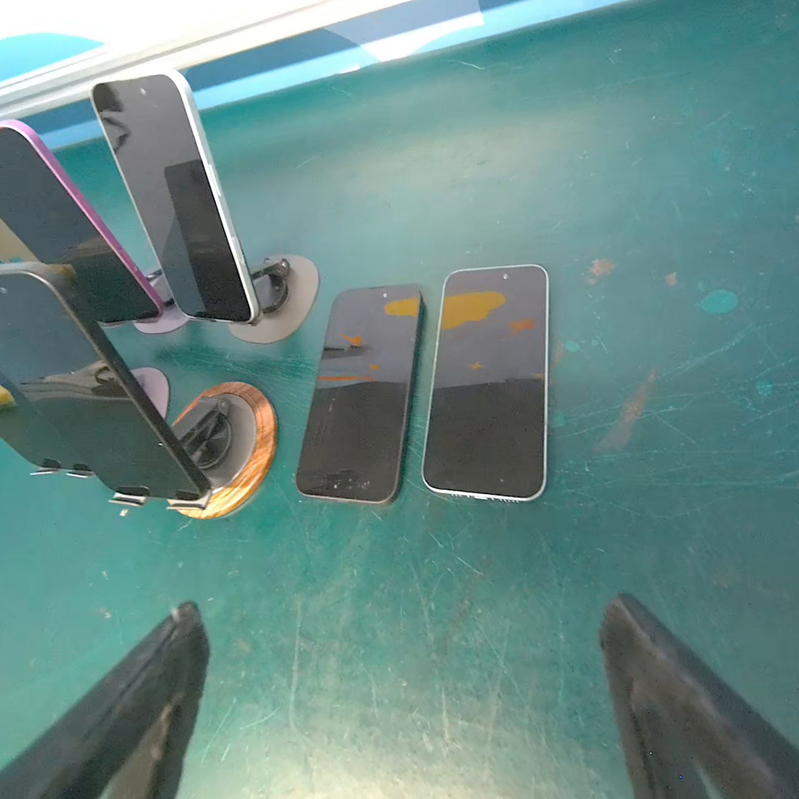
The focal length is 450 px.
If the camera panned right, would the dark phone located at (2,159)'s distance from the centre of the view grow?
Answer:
yes
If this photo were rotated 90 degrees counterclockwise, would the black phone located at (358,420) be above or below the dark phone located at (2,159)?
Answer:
above
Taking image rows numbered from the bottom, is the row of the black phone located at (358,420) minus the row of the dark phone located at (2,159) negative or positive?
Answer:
negative
